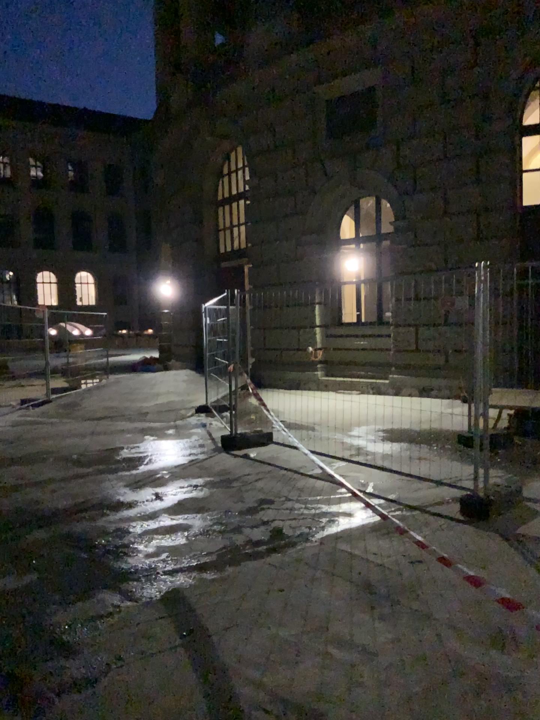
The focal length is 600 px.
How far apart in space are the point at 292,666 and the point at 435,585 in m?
1.17

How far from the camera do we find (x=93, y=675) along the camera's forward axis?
2525mm

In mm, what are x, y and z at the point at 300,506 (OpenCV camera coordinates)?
(260, 1250, 4859)

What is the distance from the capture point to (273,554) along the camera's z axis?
12.7ft

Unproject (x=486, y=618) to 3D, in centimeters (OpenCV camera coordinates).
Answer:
(107, 131, 295)

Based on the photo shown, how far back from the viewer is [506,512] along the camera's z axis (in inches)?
178

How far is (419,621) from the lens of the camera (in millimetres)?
2939

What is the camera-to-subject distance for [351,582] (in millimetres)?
3428

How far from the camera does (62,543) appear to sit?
161 inches

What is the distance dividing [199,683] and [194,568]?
46.8 inches

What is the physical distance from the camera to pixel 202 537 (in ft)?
13.7

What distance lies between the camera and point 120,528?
434cm

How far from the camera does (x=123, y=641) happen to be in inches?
110

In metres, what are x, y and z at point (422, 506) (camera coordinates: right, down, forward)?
(1.21, 1.22, 4.75)
